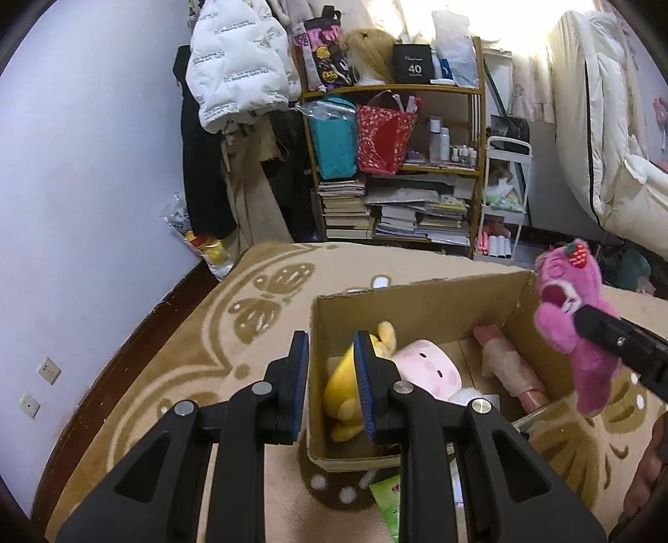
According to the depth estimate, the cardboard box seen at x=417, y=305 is 24.4 cm from the camera.
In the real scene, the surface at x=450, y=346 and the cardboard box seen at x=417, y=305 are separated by 10.1 cm, point to point.
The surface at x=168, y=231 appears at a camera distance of 98.7 cm.
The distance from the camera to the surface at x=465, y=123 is 89.0 cm.
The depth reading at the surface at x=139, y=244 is 86.3 cm.
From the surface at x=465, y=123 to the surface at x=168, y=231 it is 141.9 cm.
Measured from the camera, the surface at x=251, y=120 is 82.2 cm away.
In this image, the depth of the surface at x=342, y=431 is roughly 19.8 cm.
